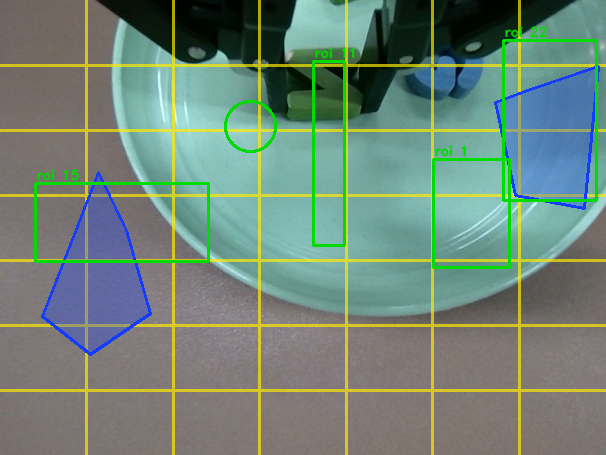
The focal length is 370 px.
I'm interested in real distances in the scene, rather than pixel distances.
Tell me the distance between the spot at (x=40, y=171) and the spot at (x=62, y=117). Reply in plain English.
Straight-line distance, the spot at (x=40, y=171) to the spot at (x=62, y=117): 0.027 m.
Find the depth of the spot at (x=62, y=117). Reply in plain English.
The picture puts the spot at (x=62, y=117) at a depth of 0.166 m.
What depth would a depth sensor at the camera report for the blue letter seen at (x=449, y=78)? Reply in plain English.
The blue letter seen at (x=449, y=78) is at a depth of 0.152 m.
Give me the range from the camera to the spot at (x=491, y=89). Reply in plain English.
The spot at (x=491, y=89) sits 0.157 m from the camera.
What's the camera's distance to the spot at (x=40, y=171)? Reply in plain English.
From the look of it, the spot at (x=40, y=171) is 0.162 m from the camera.
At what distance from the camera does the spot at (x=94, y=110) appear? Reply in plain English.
Looking through the camera, the spot at (x=94, y=110) is about 0.166 m away.
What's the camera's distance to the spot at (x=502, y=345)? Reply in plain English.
The spot at (x=502, y=345) appears at a camera distance of 0.142 m.
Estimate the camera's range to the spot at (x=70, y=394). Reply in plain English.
The spot at (x=70, y=394) appears at a camera distance of 0.144 m.
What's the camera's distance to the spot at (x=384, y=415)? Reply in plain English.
Along the camera's viewing axis, the spot at (x=384, y=415) is 0.139 m out.
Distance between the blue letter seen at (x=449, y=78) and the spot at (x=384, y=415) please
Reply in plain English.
The segment joining the blue letter seen at (x=449, y=78) and the spot at (x=384, y=415) has a length of 0.138 m.
